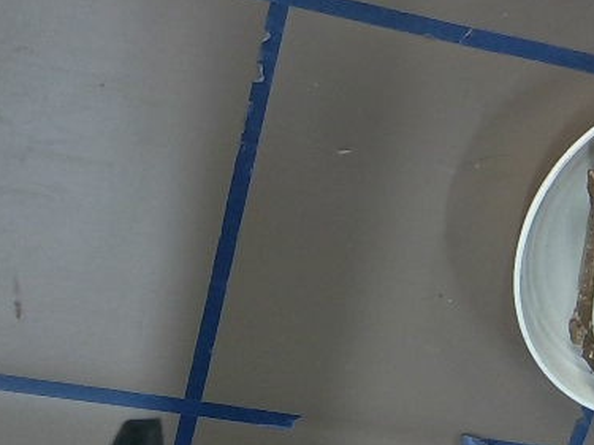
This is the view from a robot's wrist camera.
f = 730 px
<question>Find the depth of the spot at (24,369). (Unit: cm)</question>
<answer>41.9 centimetres.</answer>
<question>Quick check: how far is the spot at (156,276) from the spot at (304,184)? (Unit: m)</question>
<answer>0.096 metres.</answer>
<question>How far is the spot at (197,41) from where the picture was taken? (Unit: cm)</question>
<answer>36.8 centimetres.</answer>
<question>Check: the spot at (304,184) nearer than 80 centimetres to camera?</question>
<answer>Yes.</answer>
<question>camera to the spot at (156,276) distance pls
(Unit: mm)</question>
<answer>408 millimetres.</answer>
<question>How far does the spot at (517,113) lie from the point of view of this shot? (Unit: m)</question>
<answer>0.394 metres.</answer>
